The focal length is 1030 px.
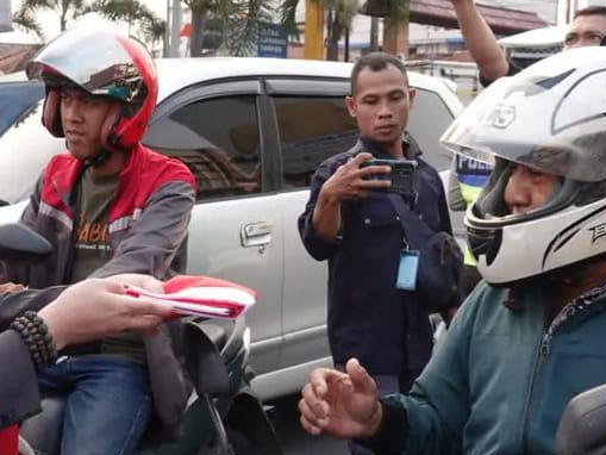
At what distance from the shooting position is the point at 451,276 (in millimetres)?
3836

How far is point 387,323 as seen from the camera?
3752 mm

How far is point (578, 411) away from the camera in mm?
1326

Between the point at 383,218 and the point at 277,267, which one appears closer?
the point at 383,218

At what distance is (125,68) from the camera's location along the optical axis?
301 centimetres

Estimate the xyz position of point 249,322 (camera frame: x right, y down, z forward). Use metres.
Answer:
(-0.25, 0.44, 4.75)

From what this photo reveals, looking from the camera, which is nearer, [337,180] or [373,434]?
[373,434]

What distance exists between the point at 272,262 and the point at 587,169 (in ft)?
10.5

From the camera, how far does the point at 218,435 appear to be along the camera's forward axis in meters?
2.83

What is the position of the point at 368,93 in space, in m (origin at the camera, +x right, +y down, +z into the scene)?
(0.24, -0.50, 3.92)

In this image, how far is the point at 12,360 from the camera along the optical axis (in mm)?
1568

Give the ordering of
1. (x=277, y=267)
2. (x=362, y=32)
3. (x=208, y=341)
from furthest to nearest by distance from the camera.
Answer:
(x=362, y=32) > (x=277, y=267) > (x=208, y=341)

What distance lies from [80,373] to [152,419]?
0.23m

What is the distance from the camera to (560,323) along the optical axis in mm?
1776

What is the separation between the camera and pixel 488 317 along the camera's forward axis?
198 cm

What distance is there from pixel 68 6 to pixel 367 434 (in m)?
25.1

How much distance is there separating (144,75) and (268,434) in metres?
1.19

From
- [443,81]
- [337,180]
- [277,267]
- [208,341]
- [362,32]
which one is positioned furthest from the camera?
[362,32]

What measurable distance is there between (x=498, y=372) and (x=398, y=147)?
217 centimetres

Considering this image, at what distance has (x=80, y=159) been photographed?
3.05 metres

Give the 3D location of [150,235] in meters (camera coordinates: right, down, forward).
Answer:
(-0.42, 0.02, 2.86)

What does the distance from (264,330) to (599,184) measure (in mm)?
3288

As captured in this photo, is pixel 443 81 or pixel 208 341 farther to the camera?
pixel 443 81
